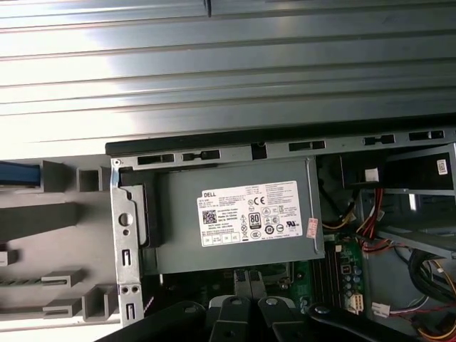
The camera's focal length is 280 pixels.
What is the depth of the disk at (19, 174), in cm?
30.7
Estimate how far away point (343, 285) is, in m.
0.346
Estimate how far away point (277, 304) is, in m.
0.110
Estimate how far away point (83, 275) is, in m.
0.361
